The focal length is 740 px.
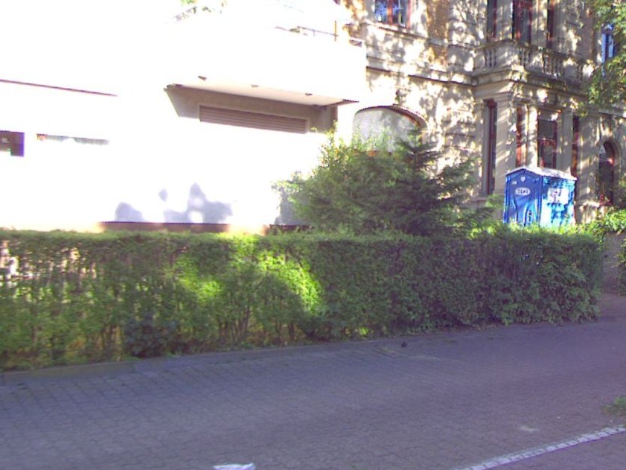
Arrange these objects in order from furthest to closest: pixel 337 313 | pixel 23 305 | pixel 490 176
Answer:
1. pixel 490 176
2. pixel 337 313
3. pixel 23 305

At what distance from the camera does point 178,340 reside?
7.15 m

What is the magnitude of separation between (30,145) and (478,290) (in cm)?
846

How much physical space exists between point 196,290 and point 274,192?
8.94m

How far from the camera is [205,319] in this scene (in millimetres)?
7049

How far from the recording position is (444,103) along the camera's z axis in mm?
18105

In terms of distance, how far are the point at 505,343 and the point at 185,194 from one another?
8332 millimetres

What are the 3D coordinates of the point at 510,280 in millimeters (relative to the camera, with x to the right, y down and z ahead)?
(2570, 564, 9326)

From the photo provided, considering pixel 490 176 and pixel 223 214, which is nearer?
pixel 223 214

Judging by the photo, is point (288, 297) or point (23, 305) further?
point (288, 297)

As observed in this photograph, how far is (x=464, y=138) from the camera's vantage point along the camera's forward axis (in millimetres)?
18275

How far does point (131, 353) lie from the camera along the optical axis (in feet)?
22.5

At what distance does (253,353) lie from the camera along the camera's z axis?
729cm

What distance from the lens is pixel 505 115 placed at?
17.6 meters

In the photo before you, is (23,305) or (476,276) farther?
(476,276)

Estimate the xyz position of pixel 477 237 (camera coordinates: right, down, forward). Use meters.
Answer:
(2.12, 0.02, 9.27)

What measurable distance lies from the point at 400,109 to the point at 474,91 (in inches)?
83.9

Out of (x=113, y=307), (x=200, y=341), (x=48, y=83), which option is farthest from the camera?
(x=48, y=83)

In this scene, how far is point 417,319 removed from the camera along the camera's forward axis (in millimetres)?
8702

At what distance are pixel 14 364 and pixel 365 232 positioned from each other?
3.78m

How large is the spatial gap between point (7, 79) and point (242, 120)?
4304mm

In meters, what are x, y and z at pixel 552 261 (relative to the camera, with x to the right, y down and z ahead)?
(3.20, 0.34, 9.55)

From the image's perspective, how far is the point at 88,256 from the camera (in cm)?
653
